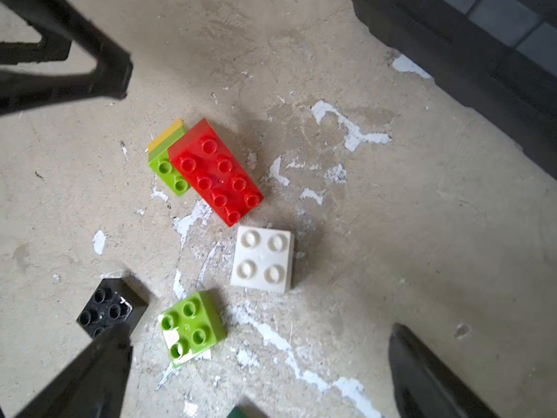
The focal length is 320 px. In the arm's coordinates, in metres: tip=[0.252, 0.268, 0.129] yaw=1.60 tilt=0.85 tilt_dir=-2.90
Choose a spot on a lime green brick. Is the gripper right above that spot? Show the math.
Lime green brick: at (194, 330)
Going straight down, the gripper lands at: (296, 317)
Gap right in the image ≈ -0.060 m
Gap up in the image ≈ -0.007 m
Image right, in the arm's axes = (cos(yaw), sin(yaw)) = (cos(1.60), sin(1.60)) = (-0.029, 1.000)
Image up, in the arm's axes = (-sin(yaw), cos(yaw)) = (-1.000, -0.029)
Move = gap right · image right + gap up · image up = -0.060 · (-0.029, 1.000) + (-0.007) · (-1.000, -0.029) = (0.009, -0.060) m
Goal = tip + move = (0.252, 0.268) + (0.009, -0.060) = (0.261, 0.208) m
Length of the move = √(0.009² + (-0.060)²) = 0.061 m
Lined up (within 0.02 m)? 0.061 ≥ 0.02, so no
